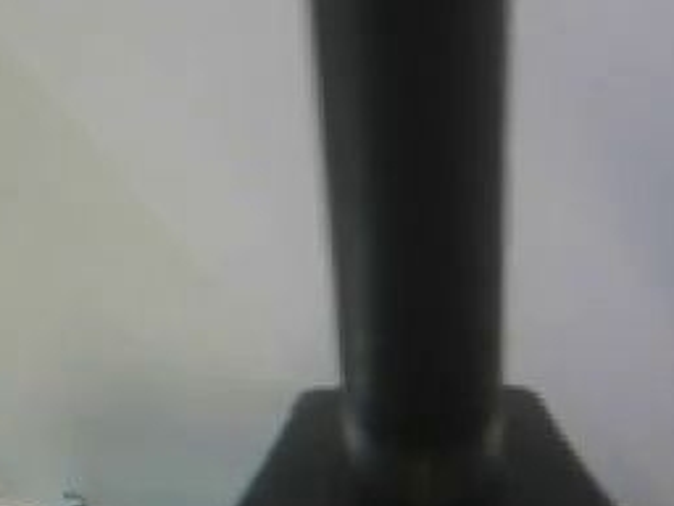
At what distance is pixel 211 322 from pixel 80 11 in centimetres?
5.2

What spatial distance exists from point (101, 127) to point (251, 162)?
0.127 feet

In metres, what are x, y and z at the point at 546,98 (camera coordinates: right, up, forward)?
(0.021, 0.016, 0.130)

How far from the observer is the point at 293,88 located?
162mm

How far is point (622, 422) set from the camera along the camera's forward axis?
0.476 feet

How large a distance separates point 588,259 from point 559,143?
1.4 centimetres

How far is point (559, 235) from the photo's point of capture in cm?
13.8

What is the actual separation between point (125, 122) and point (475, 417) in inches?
4.80

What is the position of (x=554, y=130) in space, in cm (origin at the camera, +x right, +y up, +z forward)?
(2.2, 1.3, 13.1)

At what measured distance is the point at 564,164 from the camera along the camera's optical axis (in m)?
0.132

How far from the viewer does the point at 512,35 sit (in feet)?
0.423

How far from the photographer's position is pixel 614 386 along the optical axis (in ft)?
0.470

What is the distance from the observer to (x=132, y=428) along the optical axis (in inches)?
9.85

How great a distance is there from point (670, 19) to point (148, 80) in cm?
9.3

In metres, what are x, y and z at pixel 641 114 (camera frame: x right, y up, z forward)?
(0.029, 0.013, 0.122)

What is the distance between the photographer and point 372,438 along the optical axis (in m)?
0.089

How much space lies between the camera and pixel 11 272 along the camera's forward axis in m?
0.260
